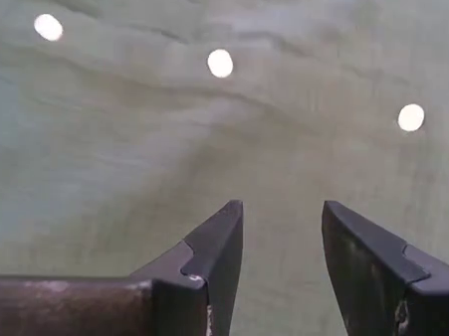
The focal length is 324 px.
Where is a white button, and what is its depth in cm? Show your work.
Pixel: (220, 63)
Edges: (208, 67), (231, 60)
Size in the image = √((231 − 208)² + (67 − 60)²) = 24 px
Physical size ≈ 1.2 cm
Distance = focal length × physical size / size in the image = 324 × 1.2 / 24 = 16.2 cm
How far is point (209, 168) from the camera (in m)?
0.15
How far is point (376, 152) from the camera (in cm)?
15.7
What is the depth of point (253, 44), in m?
0.16
